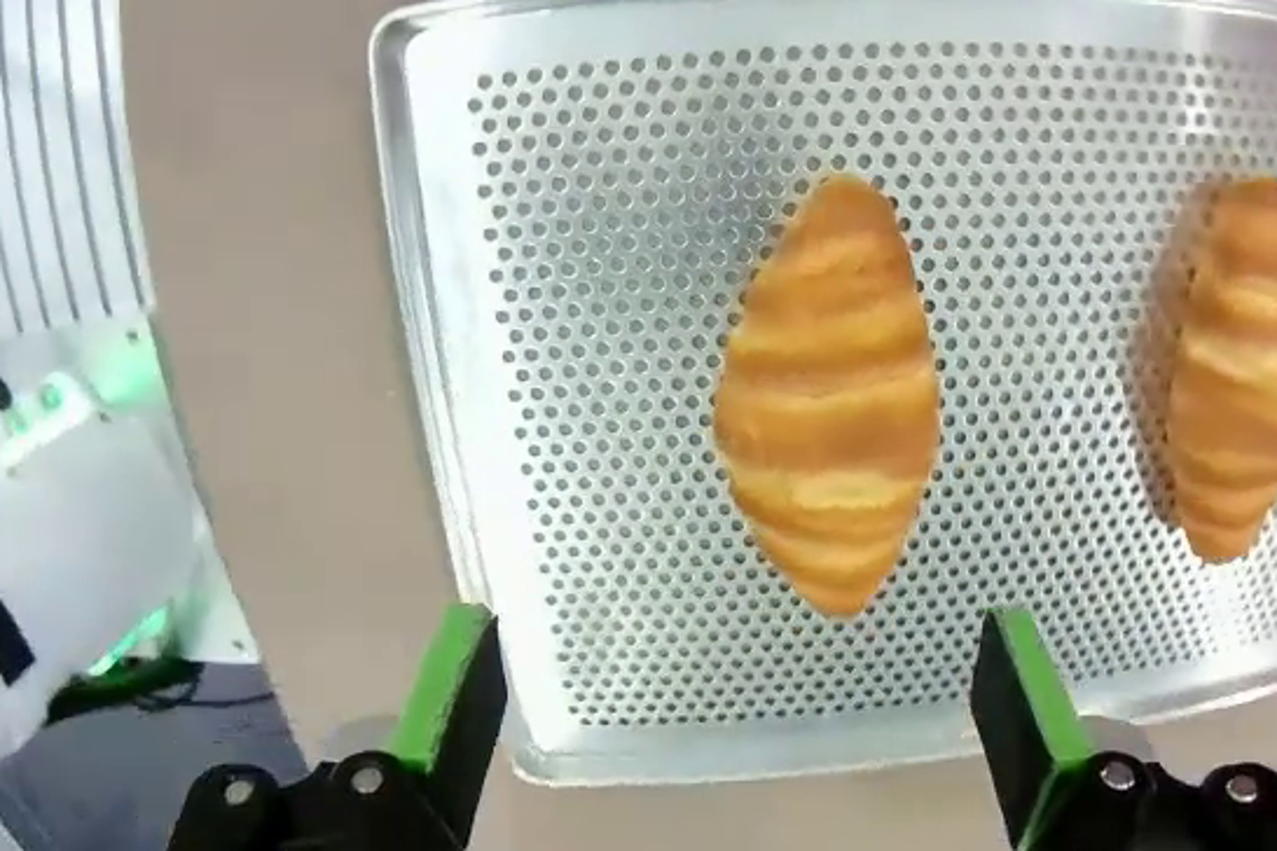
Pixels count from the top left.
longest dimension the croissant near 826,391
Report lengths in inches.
4.8in
